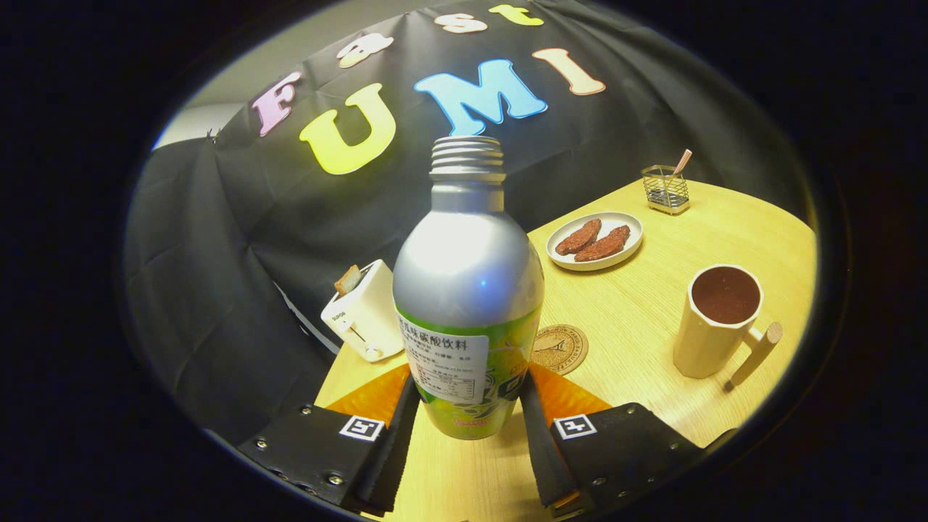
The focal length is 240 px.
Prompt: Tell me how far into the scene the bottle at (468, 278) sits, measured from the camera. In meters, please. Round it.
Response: 0.08 m.

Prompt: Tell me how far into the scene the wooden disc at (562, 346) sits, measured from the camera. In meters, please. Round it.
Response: 0.27 m.

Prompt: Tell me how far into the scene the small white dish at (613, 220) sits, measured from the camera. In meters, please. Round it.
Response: 0.46 m.

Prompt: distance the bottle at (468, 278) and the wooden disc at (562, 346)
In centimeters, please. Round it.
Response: 25 cm.

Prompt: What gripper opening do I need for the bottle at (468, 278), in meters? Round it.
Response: 0.06 m.

